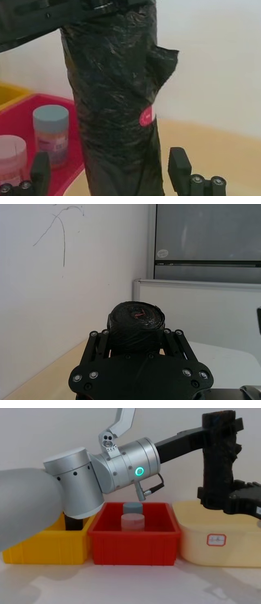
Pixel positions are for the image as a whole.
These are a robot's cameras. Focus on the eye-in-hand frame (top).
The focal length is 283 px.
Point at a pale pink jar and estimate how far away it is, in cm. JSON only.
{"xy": [4, 157], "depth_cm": 29.1}
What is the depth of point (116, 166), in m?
0.151
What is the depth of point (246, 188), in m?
0.371
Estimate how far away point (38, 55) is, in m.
0.473
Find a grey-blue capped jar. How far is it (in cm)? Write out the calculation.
Location: (50, 135)
Endpoints: (51, 105), (51, 165)
Span in the image = 165 - 105 = 60 px
Physical span ≈ 8.5 cm
Depth = focal length × physical span / span in the image = 283 × 8.5 / 60 = 40.1 cm
